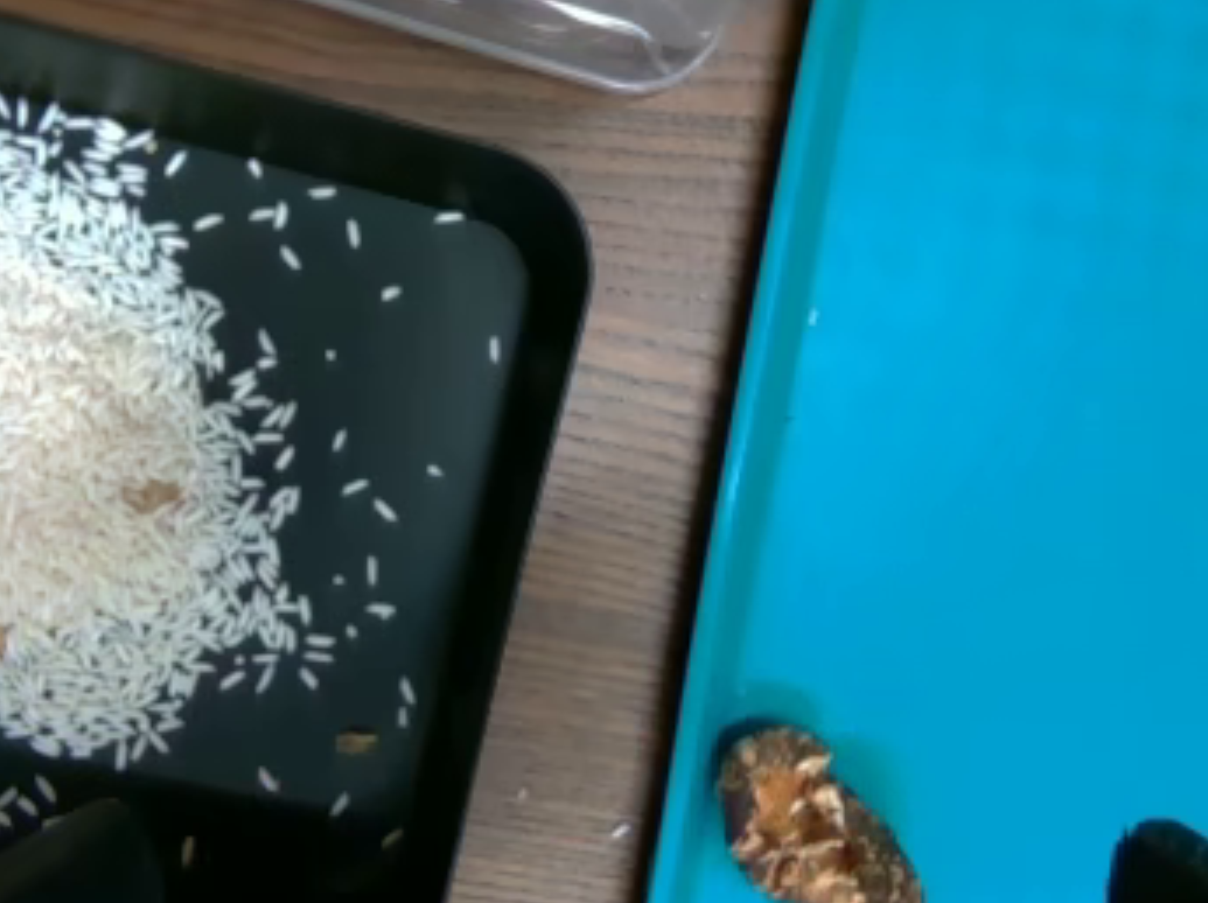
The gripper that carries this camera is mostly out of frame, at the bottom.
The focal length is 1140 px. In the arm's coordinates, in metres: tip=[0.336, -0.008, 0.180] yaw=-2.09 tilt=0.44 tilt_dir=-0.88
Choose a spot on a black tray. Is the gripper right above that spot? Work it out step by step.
Black tray: at (309, 894)
Where the gripper would land: (511, 573)
Offset right in the picture ≈ -0.047 m
Offset up in the picture ≈ -0.079 m
Picture right, in the arm's axes = (cos(yaw), sin(yaw)) = (cos(-2.09), sin(-2.09)) = (-0.496, -0.868)
Picture up, in the arm's axes = (-sin(yaw), cos(yaw)) = (0.868, -0.496)
Move = offset right · picture right + offset up · picture up = -0.047 · (-0.496, -0.868) + (-0.079) · (0.868, -0.496) = (-0.045, 0.080) m
Target = tip + move = (0.336, -0.008) + (-0.045, 0.080) = (0.291, 0.072) m
Distance to move = √((-0.045)² + 0.080²) = 0.092 m
Lined up (within 0.02 m)? 0.092 ≥ 0.02, so no
